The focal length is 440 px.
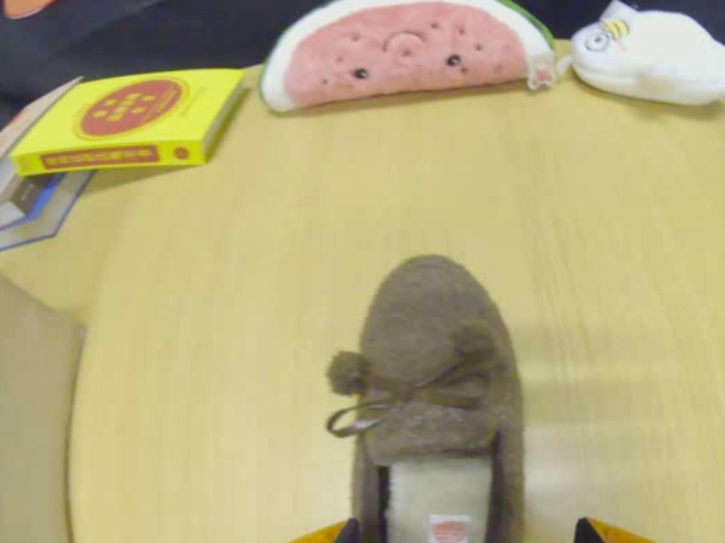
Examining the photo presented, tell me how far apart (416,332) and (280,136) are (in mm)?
337

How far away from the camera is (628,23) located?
33.1cm

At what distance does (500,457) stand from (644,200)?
28.0 centimetres

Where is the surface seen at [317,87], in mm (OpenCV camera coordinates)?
(-59, -223, 429)

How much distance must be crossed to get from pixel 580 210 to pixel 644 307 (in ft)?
0.348

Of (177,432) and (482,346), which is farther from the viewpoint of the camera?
(177,432)

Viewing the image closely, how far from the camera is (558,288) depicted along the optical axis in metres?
0.275

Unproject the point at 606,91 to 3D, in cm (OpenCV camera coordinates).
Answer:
(25.2, -24.9, 40.8)

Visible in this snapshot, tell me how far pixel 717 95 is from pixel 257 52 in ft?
2.297

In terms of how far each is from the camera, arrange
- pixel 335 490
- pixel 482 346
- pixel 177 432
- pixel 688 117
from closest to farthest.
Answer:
1. pixel 482 346
2. pixel 335 490
3. pixel 177 432
4. pixel 688 117

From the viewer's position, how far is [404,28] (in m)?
0.375

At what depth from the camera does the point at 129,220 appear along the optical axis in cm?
42.3

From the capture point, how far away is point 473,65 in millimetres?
399

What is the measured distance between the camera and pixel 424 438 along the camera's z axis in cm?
16.3

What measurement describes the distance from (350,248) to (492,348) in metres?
0.173

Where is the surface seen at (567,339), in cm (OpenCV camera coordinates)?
(12.6, 4.7, 25.0)

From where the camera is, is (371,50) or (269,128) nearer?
(371,50)

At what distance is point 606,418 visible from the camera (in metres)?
0.213

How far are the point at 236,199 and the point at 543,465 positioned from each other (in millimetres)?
349

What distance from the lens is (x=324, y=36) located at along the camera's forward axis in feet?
1.273

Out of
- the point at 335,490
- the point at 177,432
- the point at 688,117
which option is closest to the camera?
the point at 335,490

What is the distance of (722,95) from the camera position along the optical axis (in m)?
0.329

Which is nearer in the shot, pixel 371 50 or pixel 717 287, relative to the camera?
pixel 717 287
